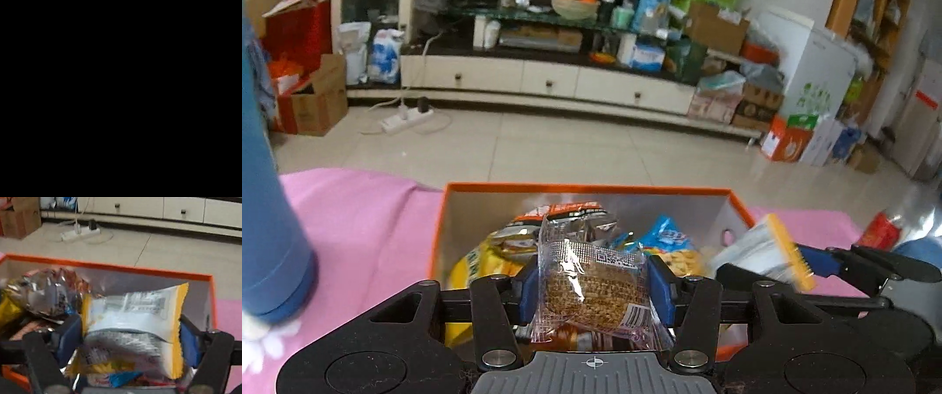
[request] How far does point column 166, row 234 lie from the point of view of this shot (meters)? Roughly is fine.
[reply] 1.4
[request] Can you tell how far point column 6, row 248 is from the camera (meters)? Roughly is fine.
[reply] 1.4
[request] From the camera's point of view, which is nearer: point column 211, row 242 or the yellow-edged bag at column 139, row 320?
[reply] yellow-edged bag at column 139, row 320
